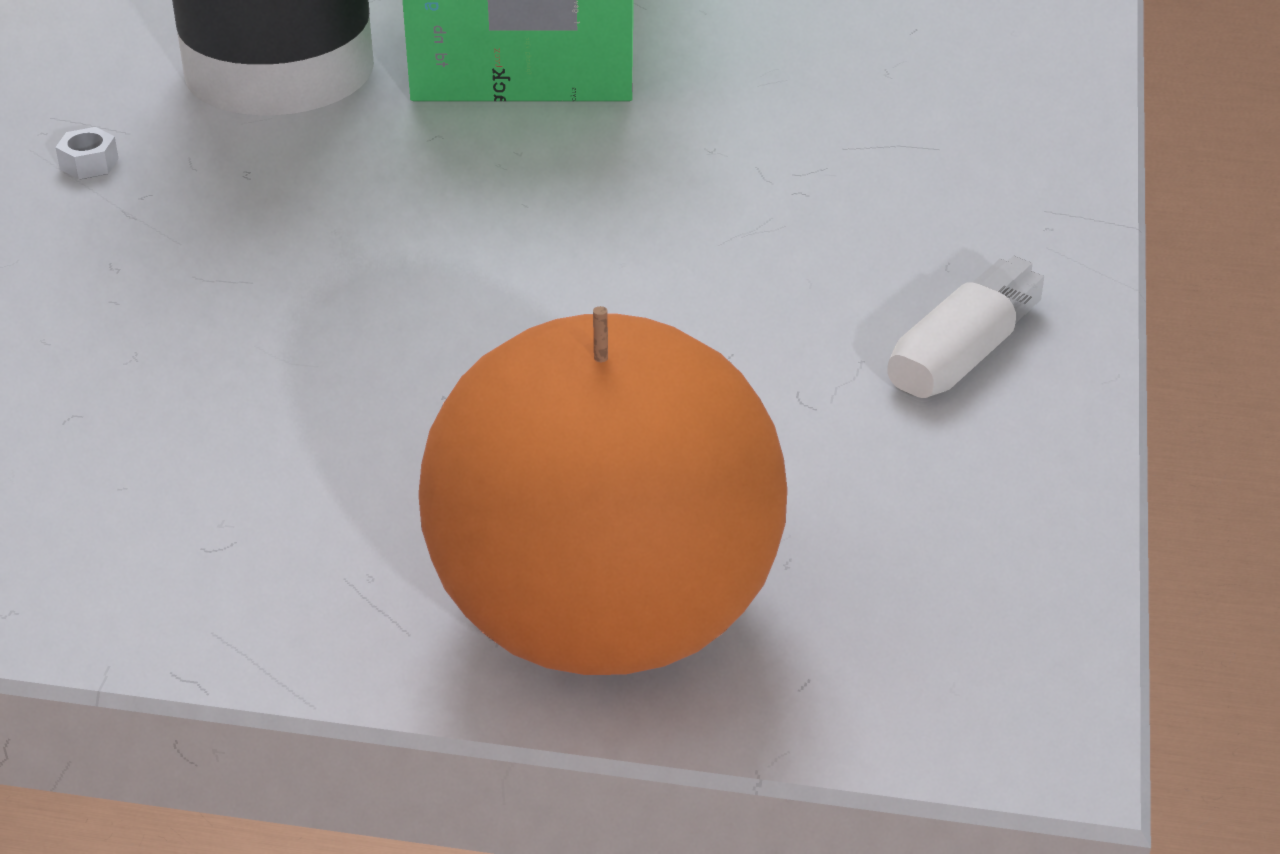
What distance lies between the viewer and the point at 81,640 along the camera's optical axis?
15.95 inches

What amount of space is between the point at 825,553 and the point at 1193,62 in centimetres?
186.3

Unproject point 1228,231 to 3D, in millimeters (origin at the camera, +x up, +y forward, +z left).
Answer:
(176, 1924, -531)

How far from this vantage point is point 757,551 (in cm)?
37.3

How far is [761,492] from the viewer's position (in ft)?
1.220

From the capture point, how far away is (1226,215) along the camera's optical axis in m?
1.944

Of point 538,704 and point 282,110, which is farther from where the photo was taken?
point 282,110

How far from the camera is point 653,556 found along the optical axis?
0.360m

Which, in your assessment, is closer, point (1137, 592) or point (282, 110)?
point (1137, 592)

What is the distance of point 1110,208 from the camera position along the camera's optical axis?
522mm

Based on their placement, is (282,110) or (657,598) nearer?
(657,598)

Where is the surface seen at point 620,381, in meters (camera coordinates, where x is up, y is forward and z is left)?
(0.008, 0.367, 0.003)

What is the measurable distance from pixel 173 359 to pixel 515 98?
133mm

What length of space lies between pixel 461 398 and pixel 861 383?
0.121 m

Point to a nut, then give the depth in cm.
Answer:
(87, 153), 53.1 cm

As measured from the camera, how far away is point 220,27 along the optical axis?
0.544 metres

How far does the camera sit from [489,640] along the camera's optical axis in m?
0.405
